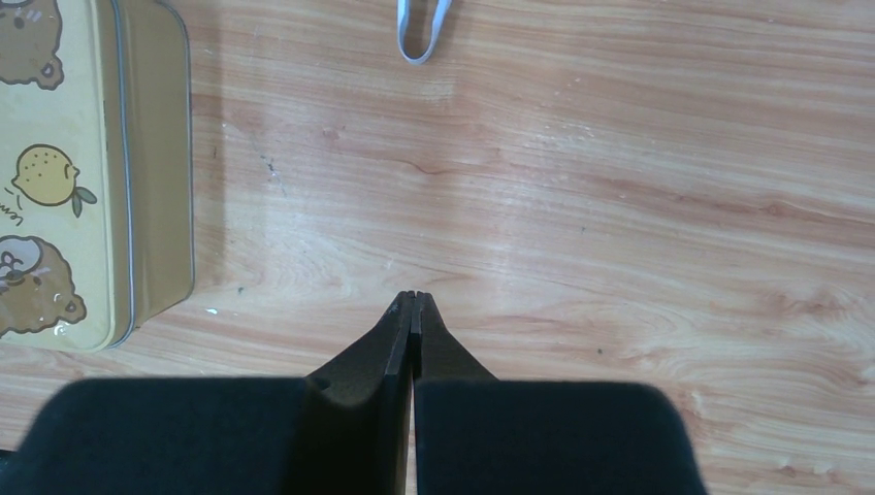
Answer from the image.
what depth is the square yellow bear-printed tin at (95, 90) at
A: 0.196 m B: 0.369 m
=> A
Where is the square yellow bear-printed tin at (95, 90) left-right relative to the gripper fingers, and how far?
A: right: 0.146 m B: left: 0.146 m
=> B
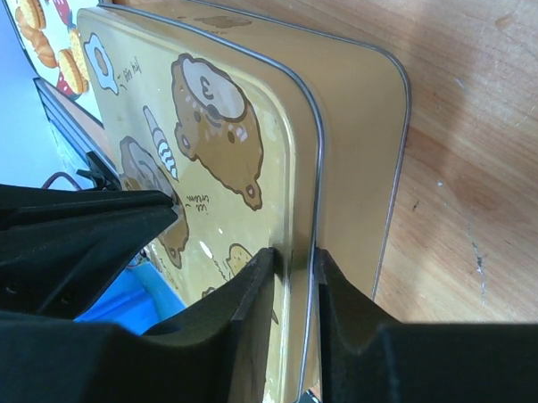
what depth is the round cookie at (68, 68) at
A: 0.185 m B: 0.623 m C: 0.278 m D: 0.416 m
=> D
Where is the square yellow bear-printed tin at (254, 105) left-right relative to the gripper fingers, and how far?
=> Left: 0.012 m
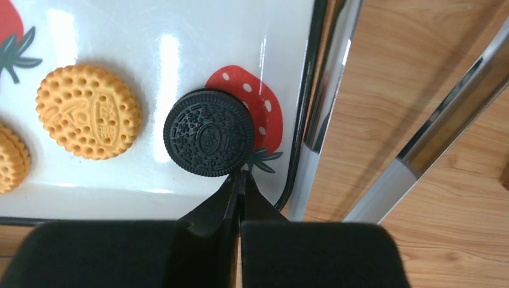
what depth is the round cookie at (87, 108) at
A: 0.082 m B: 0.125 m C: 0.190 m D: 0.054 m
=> B
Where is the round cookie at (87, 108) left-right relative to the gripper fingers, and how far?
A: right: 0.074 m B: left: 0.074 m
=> B
